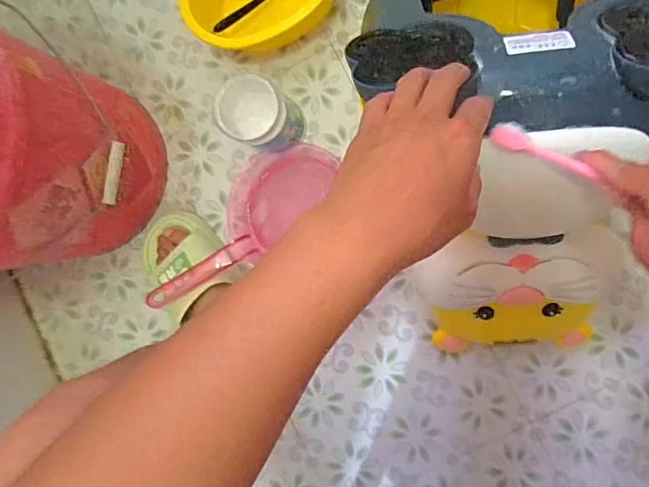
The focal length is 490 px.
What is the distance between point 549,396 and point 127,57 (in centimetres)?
78.1

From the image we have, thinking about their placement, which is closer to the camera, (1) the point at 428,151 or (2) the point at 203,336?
(2) the point at 203,336

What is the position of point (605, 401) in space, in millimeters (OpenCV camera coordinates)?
(375, 210, 619)

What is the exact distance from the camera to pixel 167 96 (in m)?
0.752

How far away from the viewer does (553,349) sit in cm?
62.6

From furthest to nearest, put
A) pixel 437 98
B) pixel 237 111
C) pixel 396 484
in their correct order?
pixel 396 484, pixel 237 111, pixel 437 98

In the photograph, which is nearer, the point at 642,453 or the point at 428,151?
the point at 428,151

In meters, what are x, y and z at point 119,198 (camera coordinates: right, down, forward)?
(-0.252, -0.059, 0.644)

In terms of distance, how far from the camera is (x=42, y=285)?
0.794 metres

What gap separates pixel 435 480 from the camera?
680 mm

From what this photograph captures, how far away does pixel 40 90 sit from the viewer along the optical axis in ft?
1.665

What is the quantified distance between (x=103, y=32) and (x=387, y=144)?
69.2 centimetres

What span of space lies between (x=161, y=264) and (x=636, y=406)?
2.200 feet

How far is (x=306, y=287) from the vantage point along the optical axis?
21.3cm

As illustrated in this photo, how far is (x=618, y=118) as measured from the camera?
32.2 centimetres

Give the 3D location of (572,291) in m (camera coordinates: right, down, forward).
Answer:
(0.274, 0.053, 0.508)

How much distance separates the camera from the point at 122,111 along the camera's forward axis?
0.649 meters

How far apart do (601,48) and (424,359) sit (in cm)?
47.1

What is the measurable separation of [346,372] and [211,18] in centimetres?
52.5

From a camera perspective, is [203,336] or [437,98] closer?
[203,336]

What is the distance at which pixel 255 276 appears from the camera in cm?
22.4

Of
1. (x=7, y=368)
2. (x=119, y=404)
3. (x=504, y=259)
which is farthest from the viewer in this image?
(x=7, y=368)

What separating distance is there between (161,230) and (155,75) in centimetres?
23.7
